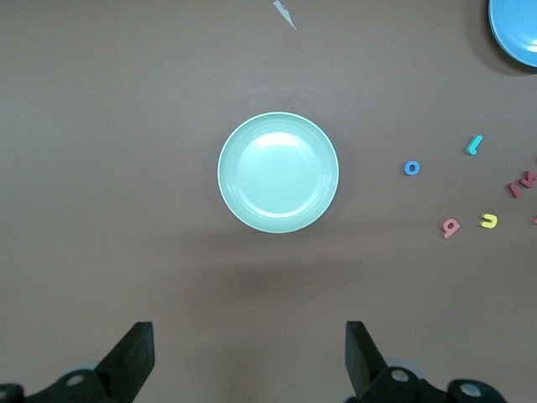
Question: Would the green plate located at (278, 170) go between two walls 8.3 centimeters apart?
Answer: Nope

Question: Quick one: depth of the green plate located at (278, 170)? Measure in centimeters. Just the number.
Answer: 55.2

